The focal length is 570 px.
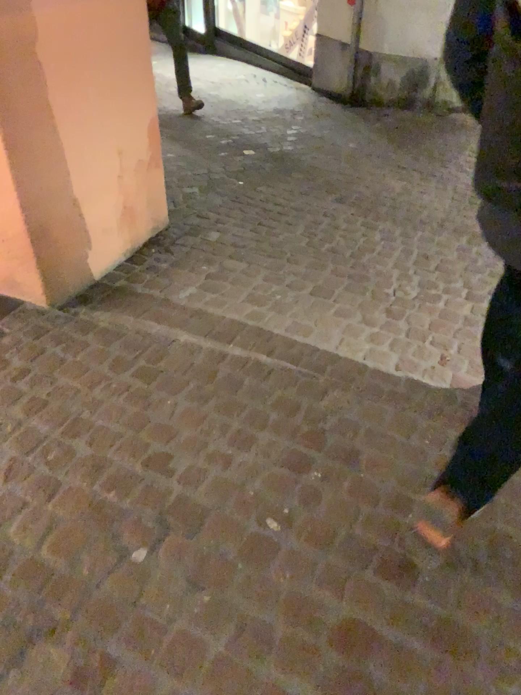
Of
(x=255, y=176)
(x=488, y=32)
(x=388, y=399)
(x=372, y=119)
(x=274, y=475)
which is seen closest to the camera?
(x=488, y=32)

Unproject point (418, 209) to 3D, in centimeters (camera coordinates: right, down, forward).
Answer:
(93, -77, 336)

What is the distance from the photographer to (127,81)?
2.41 meters

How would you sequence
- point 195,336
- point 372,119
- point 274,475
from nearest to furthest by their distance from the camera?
point 274,475 < point 195,336 < point 372,119

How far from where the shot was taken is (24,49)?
1846 millimetres

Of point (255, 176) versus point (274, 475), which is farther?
point (255, 176)

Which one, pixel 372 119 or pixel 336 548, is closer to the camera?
pixel 336 548

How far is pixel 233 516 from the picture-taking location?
1544 mm

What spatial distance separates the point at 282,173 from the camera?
3.74m

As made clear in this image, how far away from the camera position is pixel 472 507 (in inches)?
50.9

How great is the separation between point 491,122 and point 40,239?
168 cm

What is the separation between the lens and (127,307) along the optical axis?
7.73 ft

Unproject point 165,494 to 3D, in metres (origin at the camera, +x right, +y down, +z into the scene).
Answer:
(-0.26, 0.43, 1.59)

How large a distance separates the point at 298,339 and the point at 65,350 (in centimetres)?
87

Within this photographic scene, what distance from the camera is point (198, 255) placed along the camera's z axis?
2.77m

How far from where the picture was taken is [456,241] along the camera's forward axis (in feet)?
9.98

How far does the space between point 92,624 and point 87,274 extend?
1.51 metres

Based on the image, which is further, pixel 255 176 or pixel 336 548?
pixel 255 176

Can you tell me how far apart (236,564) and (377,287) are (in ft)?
5.07

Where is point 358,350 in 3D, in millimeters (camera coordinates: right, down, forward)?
(380, 39, 2203)

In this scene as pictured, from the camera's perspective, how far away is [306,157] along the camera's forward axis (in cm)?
403

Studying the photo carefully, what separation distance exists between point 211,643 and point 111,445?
67cm

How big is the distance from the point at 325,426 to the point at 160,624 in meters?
0.79
